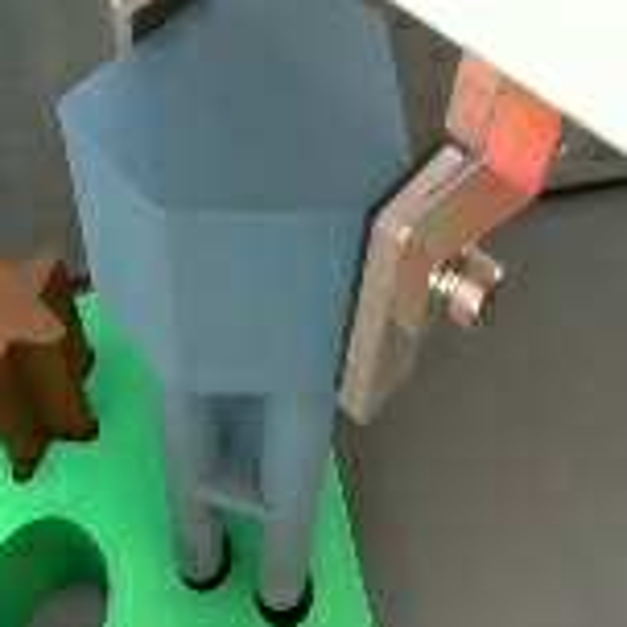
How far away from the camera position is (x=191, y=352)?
14.1 cm

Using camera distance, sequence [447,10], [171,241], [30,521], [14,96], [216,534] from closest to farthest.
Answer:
1. [447,10]
2. [171,241]
3. [216,534]
4. [30,521]
5. [14,96]

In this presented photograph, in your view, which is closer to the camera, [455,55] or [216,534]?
[216,534]

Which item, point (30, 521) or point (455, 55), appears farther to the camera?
point (455, 55)

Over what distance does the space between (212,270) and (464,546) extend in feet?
0.69

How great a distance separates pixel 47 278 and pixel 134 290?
0.375 ft

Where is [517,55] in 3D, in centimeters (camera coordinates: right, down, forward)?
(2.2, -2.1, 7.6)

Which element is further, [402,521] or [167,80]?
[402,521]

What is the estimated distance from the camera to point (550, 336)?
36.1cm

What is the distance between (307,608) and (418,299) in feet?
0.52

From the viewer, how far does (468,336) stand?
1.176 feet

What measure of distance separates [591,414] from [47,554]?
0.867 ft

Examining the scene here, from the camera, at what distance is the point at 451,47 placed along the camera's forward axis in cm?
38.3

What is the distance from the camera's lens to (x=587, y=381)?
1.140 ft

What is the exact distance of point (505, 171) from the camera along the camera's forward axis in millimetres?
110

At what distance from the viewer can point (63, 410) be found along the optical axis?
246mm

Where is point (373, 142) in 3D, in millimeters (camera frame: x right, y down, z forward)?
(11, -26, 136)

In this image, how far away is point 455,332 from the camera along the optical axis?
359 mm

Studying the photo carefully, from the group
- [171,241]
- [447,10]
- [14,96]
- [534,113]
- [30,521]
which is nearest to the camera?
[447,10]

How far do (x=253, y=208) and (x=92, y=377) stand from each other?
0.587 ft

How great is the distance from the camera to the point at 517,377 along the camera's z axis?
0.35m

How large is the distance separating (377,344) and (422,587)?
0.19 m

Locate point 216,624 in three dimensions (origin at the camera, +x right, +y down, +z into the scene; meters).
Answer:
(-0.035, 0.085, 0.226)
